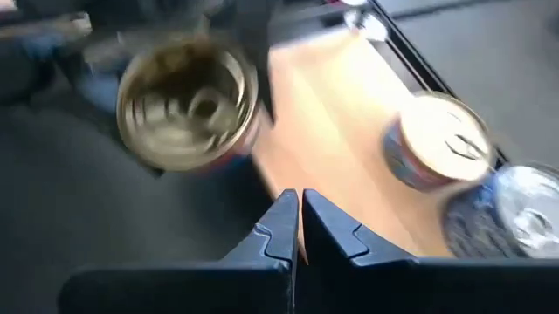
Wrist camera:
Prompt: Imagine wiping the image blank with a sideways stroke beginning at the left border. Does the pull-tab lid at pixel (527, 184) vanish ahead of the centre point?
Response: no

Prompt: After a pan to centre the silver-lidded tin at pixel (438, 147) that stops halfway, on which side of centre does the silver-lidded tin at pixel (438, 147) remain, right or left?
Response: right

